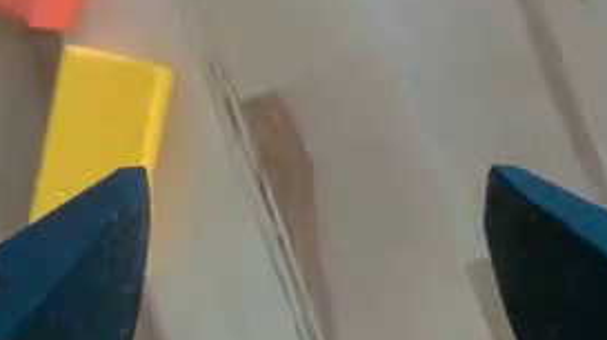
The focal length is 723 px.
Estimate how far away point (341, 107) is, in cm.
20.2
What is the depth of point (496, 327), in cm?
19.6
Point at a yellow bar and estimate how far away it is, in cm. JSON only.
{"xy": [98, 125], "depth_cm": 19.4}
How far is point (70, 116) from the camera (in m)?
0.195
